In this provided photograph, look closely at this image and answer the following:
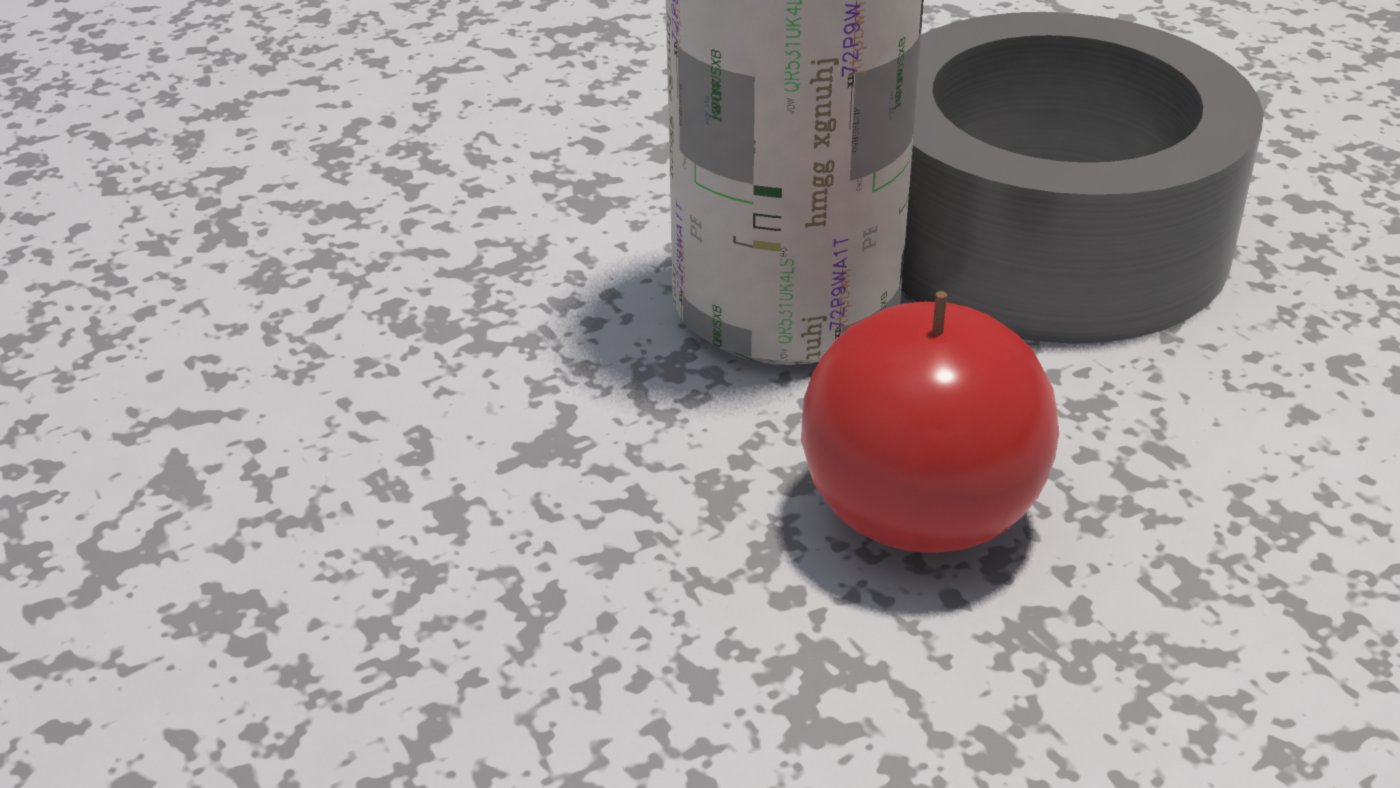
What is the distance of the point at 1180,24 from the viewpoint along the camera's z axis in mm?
619

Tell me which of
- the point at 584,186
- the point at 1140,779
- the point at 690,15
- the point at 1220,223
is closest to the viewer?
the point at 1140,779

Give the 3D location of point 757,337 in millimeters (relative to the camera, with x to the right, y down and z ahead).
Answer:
(15, -15, 446)

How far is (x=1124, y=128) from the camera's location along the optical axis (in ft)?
1.69

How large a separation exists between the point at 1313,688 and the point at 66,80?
0.46 meters

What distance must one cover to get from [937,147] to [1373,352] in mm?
133

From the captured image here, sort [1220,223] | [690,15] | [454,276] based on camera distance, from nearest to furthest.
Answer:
[690,15] → [1220,223] → [454,276]

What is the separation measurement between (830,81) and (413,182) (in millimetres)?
184

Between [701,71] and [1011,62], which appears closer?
[701,71]

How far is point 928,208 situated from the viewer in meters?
0.46

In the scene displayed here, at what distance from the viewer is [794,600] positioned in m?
0.39

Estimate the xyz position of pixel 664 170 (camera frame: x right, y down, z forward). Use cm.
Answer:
(-1.1, -7.2, 54.0)

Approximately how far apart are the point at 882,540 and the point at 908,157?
4.27 inches

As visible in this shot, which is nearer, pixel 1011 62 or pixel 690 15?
pixel 690 15

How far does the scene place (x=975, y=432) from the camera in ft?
1.19

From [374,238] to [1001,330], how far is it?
0.701ft

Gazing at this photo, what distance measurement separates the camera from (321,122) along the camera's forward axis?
1.860 feet

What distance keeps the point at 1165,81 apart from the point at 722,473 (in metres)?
0.19

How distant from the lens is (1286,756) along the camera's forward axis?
34.9 cm

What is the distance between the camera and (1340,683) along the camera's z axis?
36.5 centimetres

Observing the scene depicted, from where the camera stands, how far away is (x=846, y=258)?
0.43m

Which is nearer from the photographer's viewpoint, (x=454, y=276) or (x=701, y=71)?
(x=701, y=71)

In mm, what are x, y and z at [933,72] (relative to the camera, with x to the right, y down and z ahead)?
(68, -94, 488)
